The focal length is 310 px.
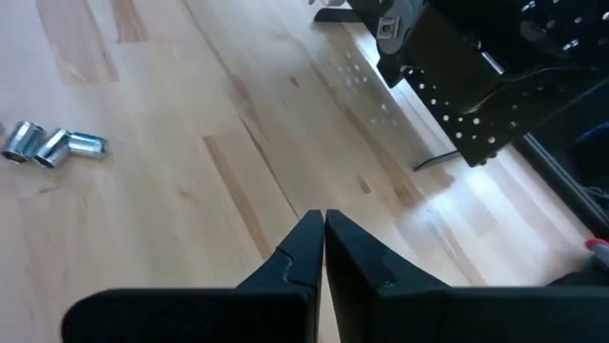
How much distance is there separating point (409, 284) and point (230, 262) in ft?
0.631

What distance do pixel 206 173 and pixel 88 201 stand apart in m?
0.085

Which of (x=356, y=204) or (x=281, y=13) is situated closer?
(x=356, y=204)

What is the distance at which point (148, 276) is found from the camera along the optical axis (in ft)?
0.680

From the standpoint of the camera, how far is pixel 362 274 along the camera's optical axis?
0.208 feet

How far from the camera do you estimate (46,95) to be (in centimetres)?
24.8

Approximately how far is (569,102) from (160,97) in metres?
0.361

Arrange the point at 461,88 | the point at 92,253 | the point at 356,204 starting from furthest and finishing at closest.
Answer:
1. the point at 356,204
2. the point at 461,88
3. the point at 92,253

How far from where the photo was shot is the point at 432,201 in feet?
1.097

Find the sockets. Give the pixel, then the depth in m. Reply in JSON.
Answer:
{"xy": [52, 143], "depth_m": 0.219}

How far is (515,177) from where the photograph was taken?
0.406 m

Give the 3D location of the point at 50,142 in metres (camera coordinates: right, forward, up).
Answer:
(-0.179, 0.218, 0.019)

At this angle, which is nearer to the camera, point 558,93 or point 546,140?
point 558,93

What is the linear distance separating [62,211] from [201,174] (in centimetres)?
9.7

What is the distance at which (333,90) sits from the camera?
14.69 inches

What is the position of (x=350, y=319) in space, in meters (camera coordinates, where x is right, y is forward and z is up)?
(0.011, 0.073, -0.036)

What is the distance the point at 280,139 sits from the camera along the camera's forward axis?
307 millimetres

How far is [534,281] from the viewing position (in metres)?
0.325
